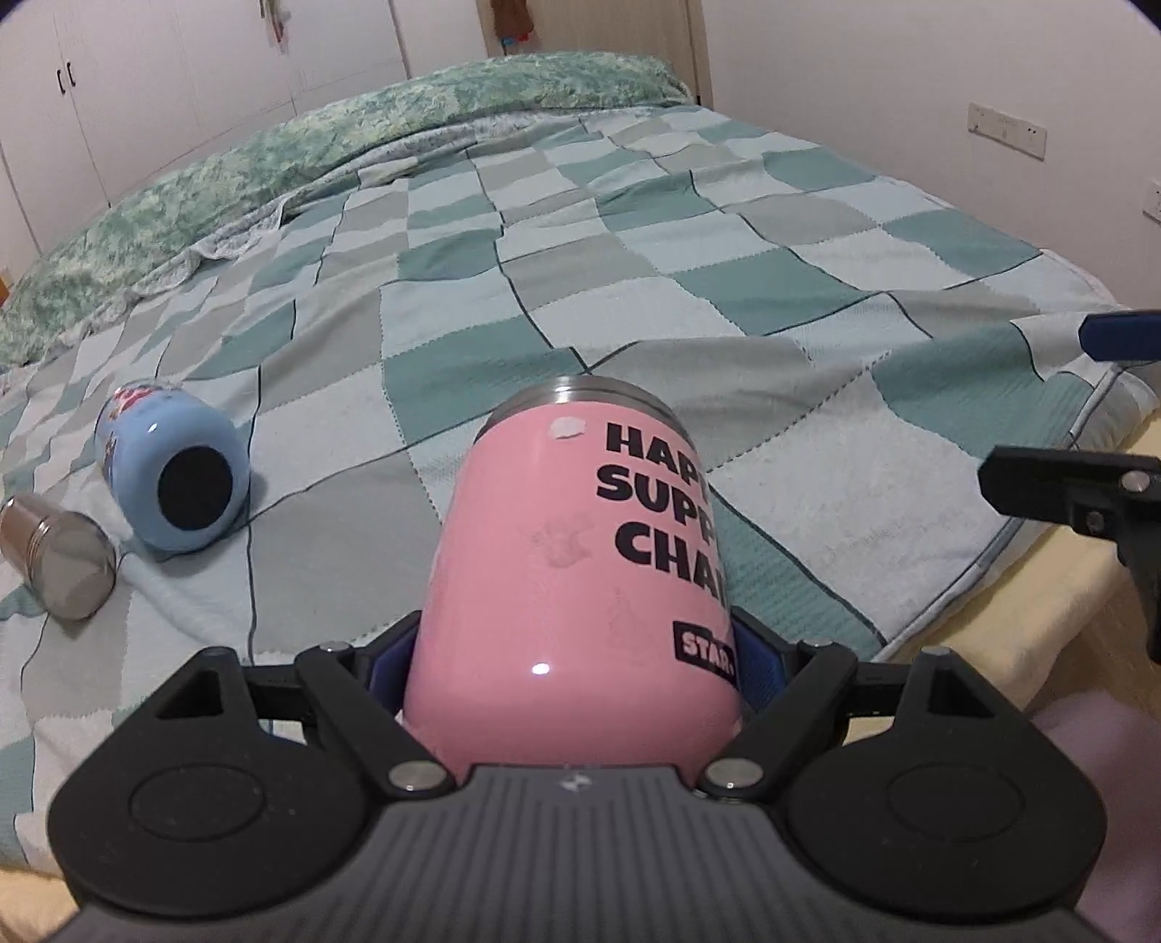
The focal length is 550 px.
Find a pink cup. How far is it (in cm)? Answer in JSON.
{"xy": [581, 574], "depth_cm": 10.6}
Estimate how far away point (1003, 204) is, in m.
0.978
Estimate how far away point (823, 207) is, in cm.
40.2
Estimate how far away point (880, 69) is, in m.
1.103
